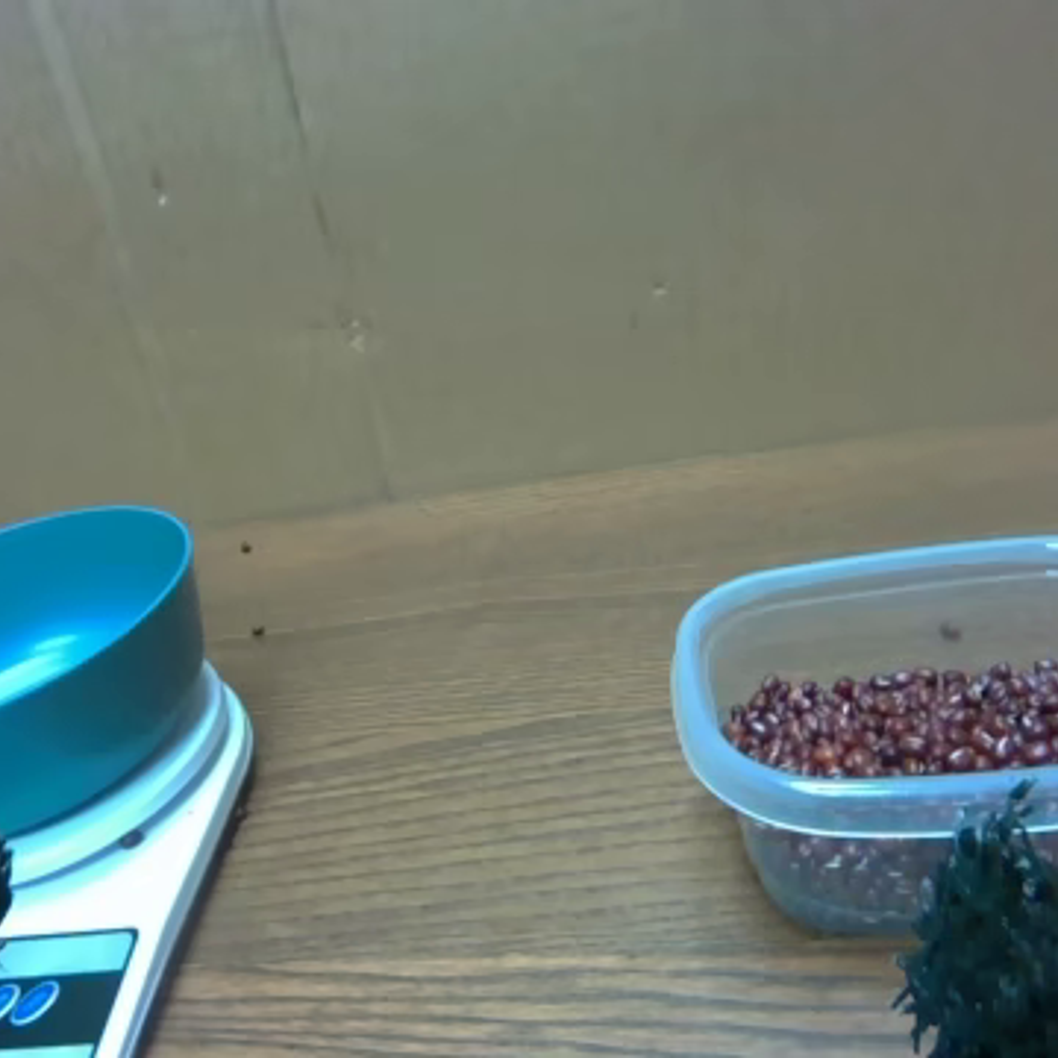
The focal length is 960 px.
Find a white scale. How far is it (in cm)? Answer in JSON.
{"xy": [113, 868], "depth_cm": 34.2}
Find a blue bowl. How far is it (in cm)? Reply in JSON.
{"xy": [54, 598], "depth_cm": 44.4}
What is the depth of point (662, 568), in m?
0.497
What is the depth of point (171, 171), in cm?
57.3
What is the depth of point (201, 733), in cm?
37.9
